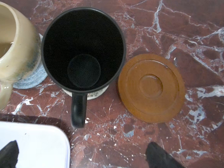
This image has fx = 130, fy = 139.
**Can you measure the point at (223, 39) to the point at (55, 98) in inches? Return JSON.**
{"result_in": 12.9}

**Is the point at (215, 59) or the point at (132, 108) the nearer one? Return JSON.**
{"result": "point at (132, 108)"}

**Distance, the point at (215, 59) to the point at (180, 80) in inches? Return JSON.**
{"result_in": 3.3}

**From the camera, how far is the point at (156, 33) in inches? Return JSON.**
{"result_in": 10.8}

